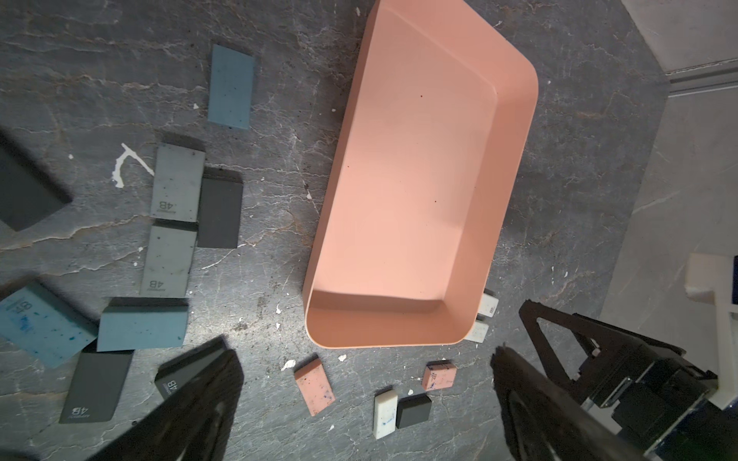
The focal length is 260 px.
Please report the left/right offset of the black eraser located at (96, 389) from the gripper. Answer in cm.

left: 17.0

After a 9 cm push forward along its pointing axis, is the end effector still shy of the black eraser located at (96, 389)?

no

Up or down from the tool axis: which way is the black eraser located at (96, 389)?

down

